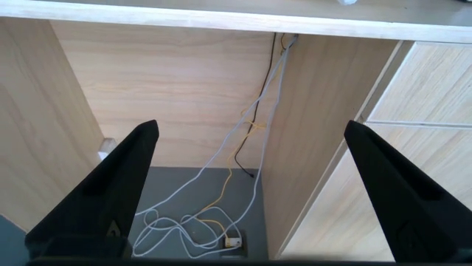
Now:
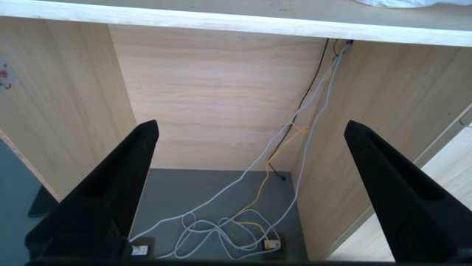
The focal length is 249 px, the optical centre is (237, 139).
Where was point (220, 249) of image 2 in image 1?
[180, 247]
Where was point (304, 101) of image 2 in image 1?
[261, 97]
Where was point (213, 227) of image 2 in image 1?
[174, 224]
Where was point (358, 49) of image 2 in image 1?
[301, 42]
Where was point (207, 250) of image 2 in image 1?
[166, 248]
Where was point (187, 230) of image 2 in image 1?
[148, 227]
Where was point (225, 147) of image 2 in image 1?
[189, 144]
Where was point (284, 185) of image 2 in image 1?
[251, 182]
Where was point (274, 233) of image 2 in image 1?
[236, 231]
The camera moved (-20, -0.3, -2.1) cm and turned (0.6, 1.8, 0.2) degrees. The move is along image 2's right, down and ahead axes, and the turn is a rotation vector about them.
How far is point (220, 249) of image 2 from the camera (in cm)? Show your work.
Match in image 1: (180, 247)
Lens distortion: small
Corrected for the turn = (180, 247) rotated by (-0.6, -1.8, -0.2) degrees = (172, 251)
Shift in x = 172 - 220 = -48 px
Pixels from centre = 172 - 237 = -65 px
Depth = (focal length × move right - pixels from centre × move ahead) / shift = (249 × (-20) - (-65) × (-2.1)) / (-48) = (-4980 - 136.5) / (-48) = -5116.5 / (-48) = 106.6 cm
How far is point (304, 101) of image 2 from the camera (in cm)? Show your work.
Match in image 1: (261, 97)
Lens distortion: small
Corrected for the turn = (261, 97) rotated by (-0.6, -1.8, -0.2) degrees = (253, 100)
Shift in x = 253 - 304 = -51 px
Pixels from centre = 253 - 237 = 16 px
Depth = (focal length × move right - pixels from centre × move ahead) / shift = (249 × (-20) - 16 × (-2.1)) / (-51) = (-4980 - (-33.6)) / (-51) = -4946.4 / (-51) = 97.0 cm
